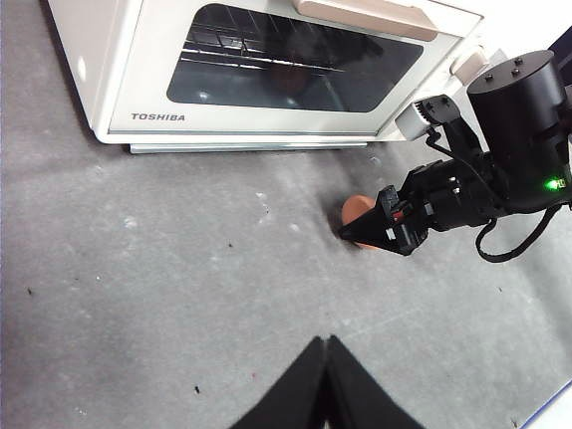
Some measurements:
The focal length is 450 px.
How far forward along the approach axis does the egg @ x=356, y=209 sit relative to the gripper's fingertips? 33.1 cm
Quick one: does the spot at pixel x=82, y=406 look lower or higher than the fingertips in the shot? Lower
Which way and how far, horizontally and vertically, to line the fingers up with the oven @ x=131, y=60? 12.4 cm left, 7.7 cm up
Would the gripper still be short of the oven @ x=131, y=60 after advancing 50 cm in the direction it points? No
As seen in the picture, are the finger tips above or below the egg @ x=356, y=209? Below
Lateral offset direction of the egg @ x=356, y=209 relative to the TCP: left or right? Right
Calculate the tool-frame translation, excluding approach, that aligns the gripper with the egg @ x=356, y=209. 2.9 cm right, 6.0 cm down
